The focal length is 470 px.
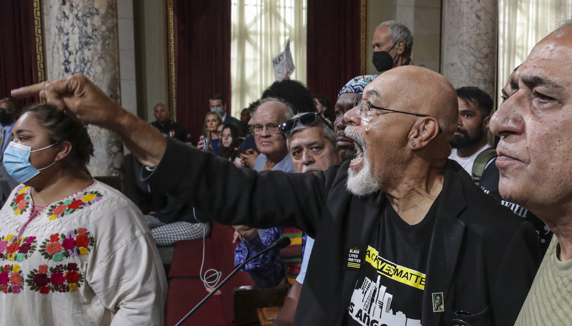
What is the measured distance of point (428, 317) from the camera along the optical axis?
1123 millimetres

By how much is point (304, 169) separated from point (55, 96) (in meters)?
1.35

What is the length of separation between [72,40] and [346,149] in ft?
11.9

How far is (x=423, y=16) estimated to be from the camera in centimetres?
909

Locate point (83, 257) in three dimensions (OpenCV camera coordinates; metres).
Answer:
(-0.83, 0.39, 1.91)

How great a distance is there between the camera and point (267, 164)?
3277mm

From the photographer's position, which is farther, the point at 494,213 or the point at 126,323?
the point at 126,323

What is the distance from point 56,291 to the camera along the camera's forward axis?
1883 millimetres

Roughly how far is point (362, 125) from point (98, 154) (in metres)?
4.11

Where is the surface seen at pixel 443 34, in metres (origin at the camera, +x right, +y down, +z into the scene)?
(2.18, -1.78, 6.48)

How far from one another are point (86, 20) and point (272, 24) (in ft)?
20.0

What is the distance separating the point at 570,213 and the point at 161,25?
9684mm

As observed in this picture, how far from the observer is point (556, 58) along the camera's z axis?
0.71 m

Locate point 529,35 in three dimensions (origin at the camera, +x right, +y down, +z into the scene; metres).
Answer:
(5.37, -2.81, 10.29)

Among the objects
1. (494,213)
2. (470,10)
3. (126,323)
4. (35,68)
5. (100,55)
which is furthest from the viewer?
(35,68)

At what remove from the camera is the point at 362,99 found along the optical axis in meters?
1.41

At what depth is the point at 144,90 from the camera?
941cm

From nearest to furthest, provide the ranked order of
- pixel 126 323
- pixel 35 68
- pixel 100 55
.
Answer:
1. pixel 126 323
2. pixel 100 55
3. pixel 35 68

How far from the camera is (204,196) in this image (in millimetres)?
1312

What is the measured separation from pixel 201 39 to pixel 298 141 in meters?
8.20

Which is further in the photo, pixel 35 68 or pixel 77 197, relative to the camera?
pixel 35 68

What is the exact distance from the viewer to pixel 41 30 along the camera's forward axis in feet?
29.6

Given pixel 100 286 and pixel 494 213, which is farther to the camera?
pixel 100 286
